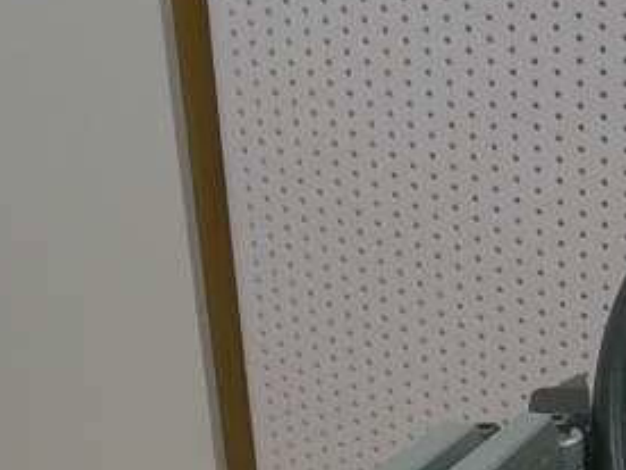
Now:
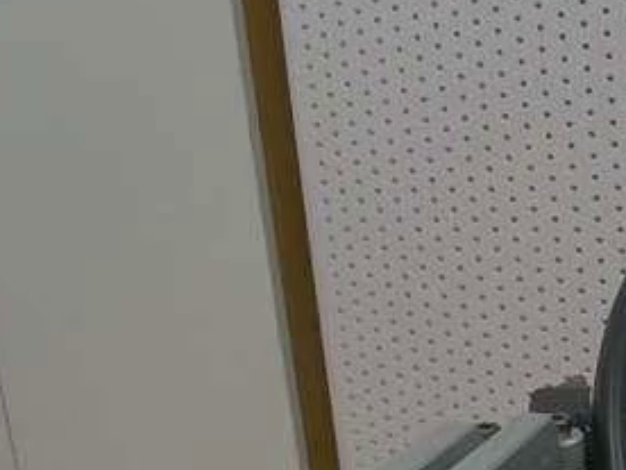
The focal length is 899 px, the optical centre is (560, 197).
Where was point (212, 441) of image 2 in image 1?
[119, 377]
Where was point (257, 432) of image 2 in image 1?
[166, 368]
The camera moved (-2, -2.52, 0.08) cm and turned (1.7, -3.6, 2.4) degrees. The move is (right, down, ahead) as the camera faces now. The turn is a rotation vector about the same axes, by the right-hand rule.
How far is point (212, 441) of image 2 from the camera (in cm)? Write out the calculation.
Match in image 1: (119, 377)
Lens distortion: small
Without the rotation = (119, 377) rotated by (-1.7, 3.6, -2.4) degrees = (193, 416)
Disparity in y = 416 − 441 = -25 px
Pixels from centre = 416 − 197 = 219 px
Depth = (focal length × move down − pixels from centre × move ahead) / disparity = (899 × (-2.52) − 219 × 0.08) / (-25) = (-2265.48 − 17.52) / (-25) = -2283 / (-25) = 91.3 cm
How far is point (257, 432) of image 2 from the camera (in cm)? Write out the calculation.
Match in image 1: (166, 368)
Lens distortion: small
Without the rotation = (166, 368) rotated by (-1.7, 3.6, -2.4) degrees = (237, 406)
Disparity in y = 406 − 432 = -26 px
Pixels from centre = 406 − 197 = 209 px
Depth = (focal length × move down − pixels from centre × move ahead) / disparity = (899 × (-2.52) − 209 × 0.08) / (-26) = (-2265.48 − 16.72) / (-26) = -2282.2 / (-26) = 87.8 cm
